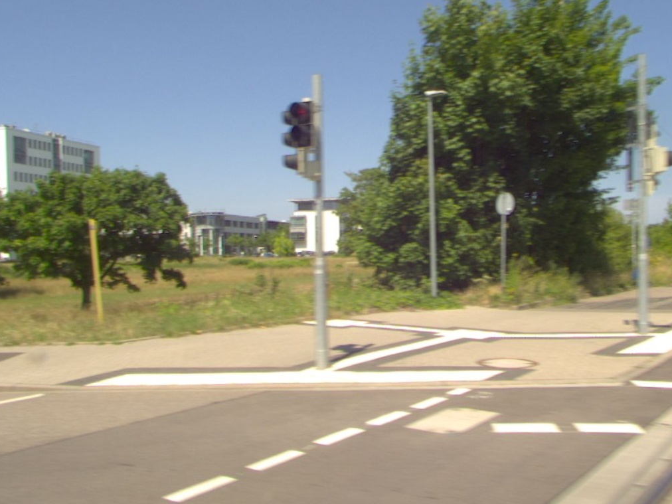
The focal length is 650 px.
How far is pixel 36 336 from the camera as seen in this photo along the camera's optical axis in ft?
34.7

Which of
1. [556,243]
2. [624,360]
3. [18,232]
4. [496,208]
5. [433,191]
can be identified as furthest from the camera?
[18,232]

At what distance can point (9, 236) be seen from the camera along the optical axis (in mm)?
30372

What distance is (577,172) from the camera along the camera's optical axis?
71.7ft

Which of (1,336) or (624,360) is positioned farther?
(1,336)

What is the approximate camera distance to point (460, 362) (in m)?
8.46

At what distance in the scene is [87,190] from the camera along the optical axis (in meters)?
28.6

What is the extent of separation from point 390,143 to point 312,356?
38.6 feet

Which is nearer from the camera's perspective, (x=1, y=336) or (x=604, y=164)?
(x=1, y=336)

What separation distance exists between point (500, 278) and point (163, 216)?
16.4 m

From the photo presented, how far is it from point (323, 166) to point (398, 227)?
10.1 m

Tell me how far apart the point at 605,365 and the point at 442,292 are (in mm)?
9844

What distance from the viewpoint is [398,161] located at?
19232mm

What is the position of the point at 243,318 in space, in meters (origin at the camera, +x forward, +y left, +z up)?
(12.49, 1.75, -1.22)

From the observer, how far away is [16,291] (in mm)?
61664

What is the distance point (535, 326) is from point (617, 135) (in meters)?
12.5

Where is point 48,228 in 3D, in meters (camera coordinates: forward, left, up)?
(27.77, 11.93, 0.97)

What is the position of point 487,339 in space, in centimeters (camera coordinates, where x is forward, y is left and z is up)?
(1044, -246, -136)

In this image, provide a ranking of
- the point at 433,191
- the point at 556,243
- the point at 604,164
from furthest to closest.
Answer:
the point at 604,164 → the point at 556,243 → the point at 433,191

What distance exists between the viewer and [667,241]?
38.8m

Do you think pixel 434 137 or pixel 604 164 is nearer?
pixel 434 137

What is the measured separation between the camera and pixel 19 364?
8.79 metres

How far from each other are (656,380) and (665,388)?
0.44 meters
